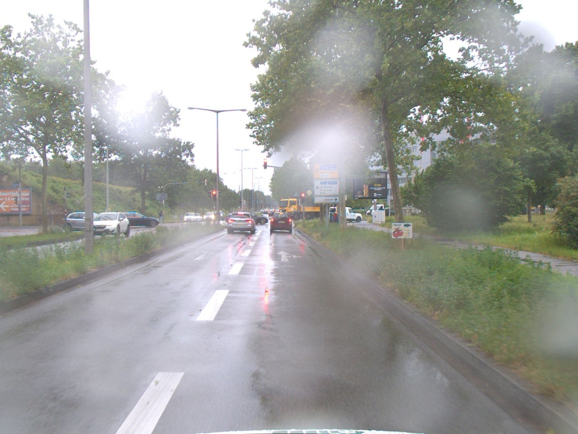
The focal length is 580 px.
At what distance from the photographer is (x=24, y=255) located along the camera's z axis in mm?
11454

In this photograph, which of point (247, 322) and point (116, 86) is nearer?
point (247, 322)

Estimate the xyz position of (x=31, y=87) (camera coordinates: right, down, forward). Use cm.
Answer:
(-1400, -672, 3171)

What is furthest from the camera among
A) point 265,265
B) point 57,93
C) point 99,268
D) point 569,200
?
point 265,265

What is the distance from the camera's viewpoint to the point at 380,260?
12.7 meters

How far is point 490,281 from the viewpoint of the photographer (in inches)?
318

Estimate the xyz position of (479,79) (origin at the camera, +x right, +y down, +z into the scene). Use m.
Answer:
(5.65, -3.89, 17.26)

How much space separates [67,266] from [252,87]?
81.7ft

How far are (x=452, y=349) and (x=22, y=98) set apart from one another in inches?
1241

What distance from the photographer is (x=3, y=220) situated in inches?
2570

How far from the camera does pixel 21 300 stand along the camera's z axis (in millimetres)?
9097

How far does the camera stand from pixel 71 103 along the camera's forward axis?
33359 mm

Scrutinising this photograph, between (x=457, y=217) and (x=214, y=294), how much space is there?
88.5ft

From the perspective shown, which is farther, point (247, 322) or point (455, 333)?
point (247, 322)

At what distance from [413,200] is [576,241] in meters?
23.8

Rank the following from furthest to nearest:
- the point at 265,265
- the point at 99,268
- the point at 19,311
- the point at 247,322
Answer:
the point at 265,265 > the point at 99,268 > the point at 19,311 > the point at 247,322

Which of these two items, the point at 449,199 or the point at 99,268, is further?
the point at 449,199

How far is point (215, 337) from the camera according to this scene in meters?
7.25

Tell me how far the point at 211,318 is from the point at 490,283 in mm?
3944

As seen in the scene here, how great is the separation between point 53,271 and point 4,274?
116 centimetres

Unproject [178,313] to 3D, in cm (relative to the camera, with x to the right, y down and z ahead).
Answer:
(-168, 140, 891)

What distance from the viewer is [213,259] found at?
714 inches

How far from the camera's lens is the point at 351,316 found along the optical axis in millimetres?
43987
